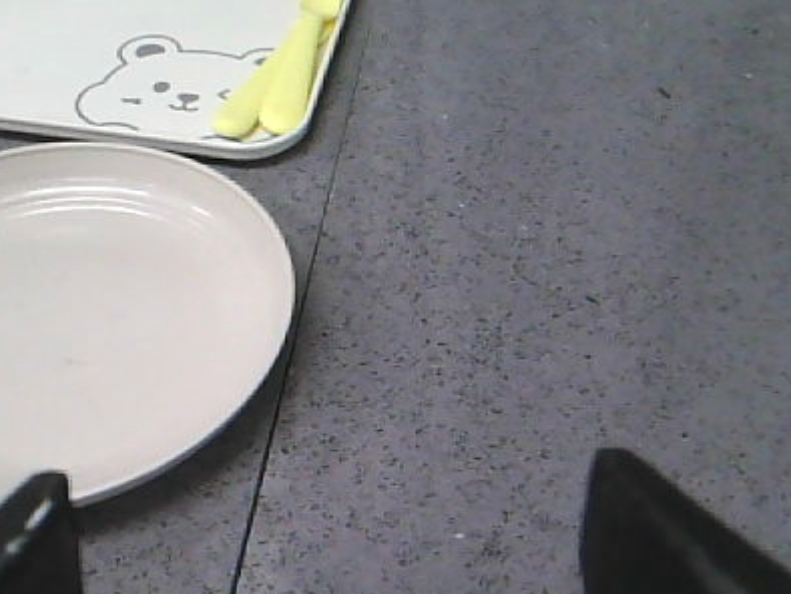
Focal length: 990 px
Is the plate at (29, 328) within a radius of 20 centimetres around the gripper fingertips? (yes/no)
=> No
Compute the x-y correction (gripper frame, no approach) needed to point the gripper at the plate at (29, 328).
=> Left by 12.7 centimetres, then down by 9.9 centimetres
